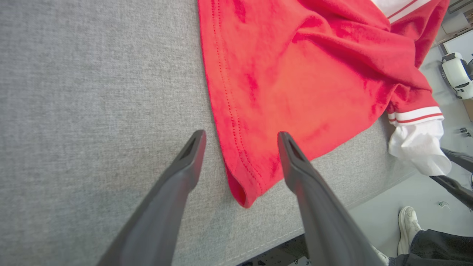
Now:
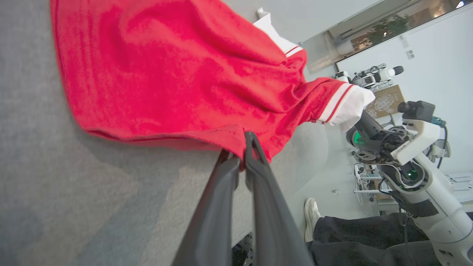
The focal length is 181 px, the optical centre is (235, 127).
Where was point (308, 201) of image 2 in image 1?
[404, 210]
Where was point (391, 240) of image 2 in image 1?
out of view
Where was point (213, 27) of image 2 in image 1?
out of view
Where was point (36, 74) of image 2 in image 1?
[195, 23]
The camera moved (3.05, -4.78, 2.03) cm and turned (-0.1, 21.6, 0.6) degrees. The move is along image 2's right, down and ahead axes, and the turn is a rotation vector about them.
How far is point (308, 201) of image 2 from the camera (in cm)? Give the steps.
Same point in image 1: (404, 210)
Lens distortion: too large to triangulate
Depth ~ 104.0 cm
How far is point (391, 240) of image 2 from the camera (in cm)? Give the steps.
Same point in image 1: out of view, so can't triangulate
Depth ~ 69.9 cm
